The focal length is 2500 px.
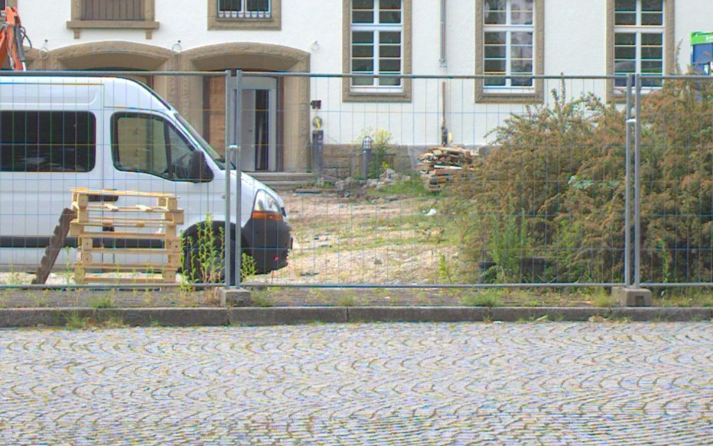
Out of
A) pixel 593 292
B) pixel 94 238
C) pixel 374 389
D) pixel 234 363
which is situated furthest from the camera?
pixel 94 238

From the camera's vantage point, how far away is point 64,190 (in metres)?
26.9

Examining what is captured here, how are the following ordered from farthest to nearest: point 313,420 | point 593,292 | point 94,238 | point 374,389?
point 94,238, point 593,292, point 374,389, point 313,420

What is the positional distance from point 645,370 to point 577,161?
8991 mm

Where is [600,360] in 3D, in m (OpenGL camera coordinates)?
(1.57, -0.88, -16.14)

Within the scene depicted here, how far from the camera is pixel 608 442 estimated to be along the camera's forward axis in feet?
39.8

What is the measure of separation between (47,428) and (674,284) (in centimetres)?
1077

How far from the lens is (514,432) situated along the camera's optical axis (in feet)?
41.0

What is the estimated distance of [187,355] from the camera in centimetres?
1656

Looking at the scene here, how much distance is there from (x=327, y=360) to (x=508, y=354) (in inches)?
48.4

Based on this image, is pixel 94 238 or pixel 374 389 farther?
pixel 94 238

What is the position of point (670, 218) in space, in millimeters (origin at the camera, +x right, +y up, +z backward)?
(2851, 36, -22692)

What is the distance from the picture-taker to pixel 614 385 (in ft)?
47.9

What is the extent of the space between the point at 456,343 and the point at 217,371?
7.71ft

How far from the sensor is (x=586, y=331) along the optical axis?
18.4 meters

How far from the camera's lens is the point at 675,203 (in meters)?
22.8

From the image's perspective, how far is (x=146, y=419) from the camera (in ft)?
43.1

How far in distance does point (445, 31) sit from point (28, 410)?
1688 inches

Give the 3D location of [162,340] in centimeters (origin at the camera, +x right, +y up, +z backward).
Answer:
(-138, -83, -1783)

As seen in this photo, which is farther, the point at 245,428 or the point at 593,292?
the point at 593,292

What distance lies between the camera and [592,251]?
22829 mm

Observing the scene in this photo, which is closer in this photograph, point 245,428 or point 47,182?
point 245,428

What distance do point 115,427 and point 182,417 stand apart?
546mm
